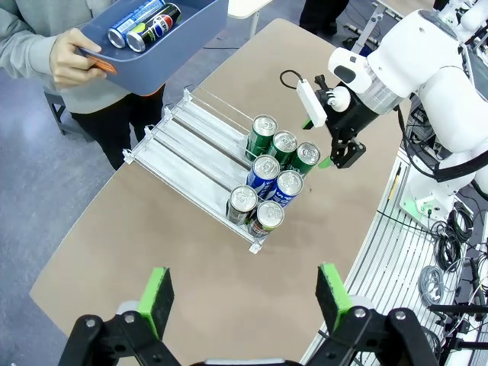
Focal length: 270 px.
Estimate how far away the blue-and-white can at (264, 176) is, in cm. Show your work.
Actual size: about 4.7 cm
Edge pixels: (251, 168), (273, 181)
Apparent size = sqrt((273 - 251)^2 + (181 - 168)^2) = 26 px
Depth = focal length * actual size / apparent size = 270 * 4.7 / 26 = 48.8 cm
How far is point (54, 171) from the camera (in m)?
1.441
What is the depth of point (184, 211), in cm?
60.2
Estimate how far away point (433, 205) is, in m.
0.805
